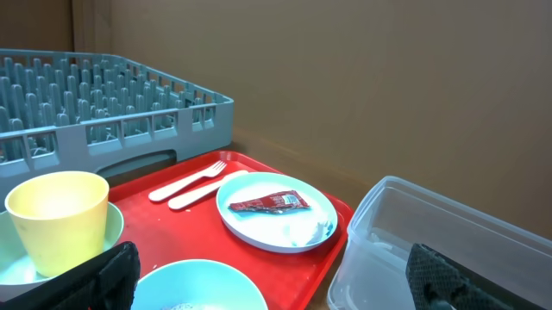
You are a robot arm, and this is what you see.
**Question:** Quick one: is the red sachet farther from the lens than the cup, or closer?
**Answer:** Farther

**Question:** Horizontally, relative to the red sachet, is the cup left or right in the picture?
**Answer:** Left

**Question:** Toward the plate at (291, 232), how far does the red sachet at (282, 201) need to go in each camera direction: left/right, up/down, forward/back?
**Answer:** Right 1.2 centimeters; down 3.5 centimeters; back 4.7 centimeters

